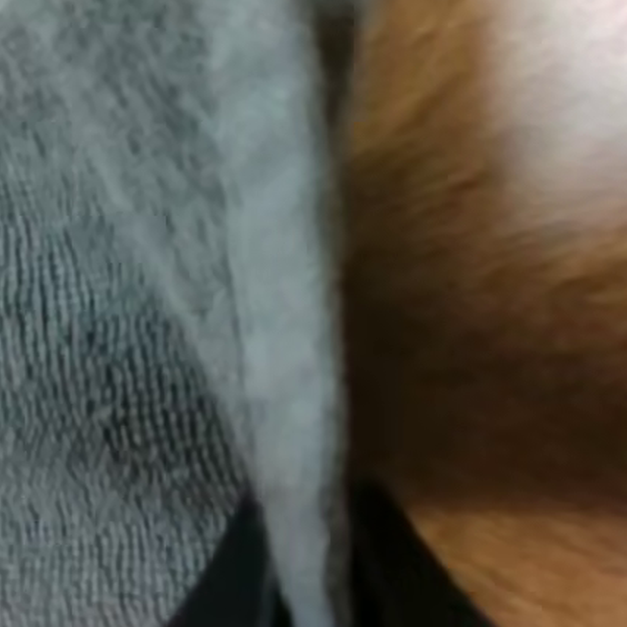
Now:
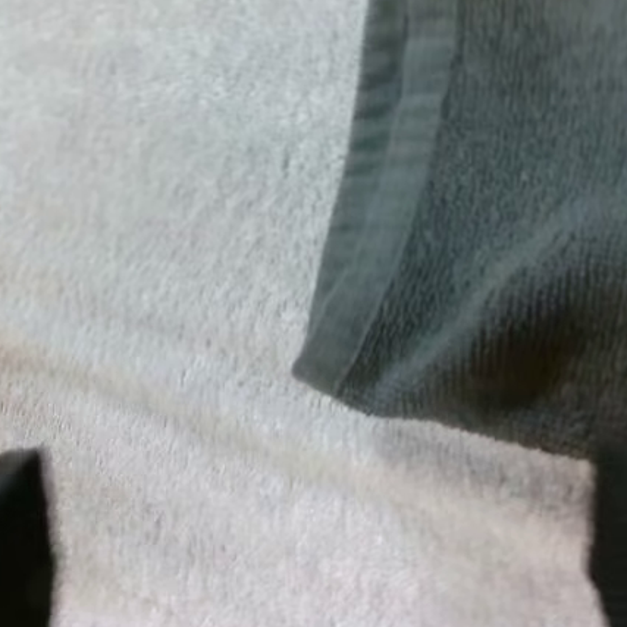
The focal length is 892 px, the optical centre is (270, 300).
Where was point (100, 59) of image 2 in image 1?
out of view
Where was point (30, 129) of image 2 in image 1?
out of view
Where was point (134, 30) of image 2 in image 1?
out of view
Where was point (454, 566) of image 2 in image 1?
out of view
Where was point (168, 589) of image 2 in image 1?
out of view
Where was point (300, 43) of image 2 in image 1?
out of view
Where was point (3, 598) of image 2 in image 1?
on the gripper
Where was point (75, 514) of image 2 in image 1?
out of view
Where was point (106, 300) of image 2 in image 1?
out of view
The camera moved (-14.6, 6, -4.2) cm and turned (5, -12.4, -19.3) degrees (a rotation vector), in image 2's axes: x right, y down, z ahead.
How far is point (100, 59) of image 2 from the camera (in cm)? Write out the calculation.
Match in image 1: out of view, so can't triangulate
Estimated depth ≈ 36.2 cm
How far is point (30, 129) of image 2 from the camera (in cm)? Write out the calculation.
Match in image 1: out of view, so can't triangulate
Estimated depth ≈ 38.7 cm
